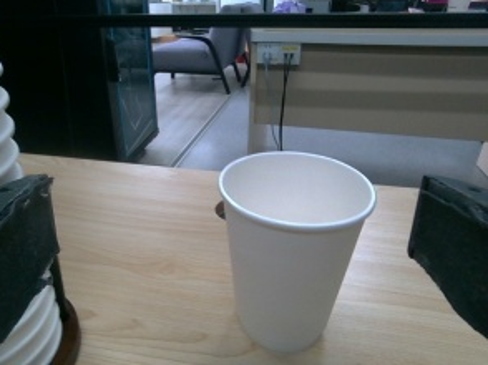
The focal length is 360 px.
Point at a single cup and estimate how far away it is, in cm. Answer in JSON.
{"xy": [294, 249], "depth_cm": 18.1}
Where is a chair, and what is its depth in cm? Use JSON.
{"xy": [200, 52], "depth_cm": 319.5}
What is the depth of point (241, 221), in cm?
19.1
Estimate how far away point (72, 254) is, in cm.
32.6
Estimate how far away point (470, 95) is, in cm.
135.5
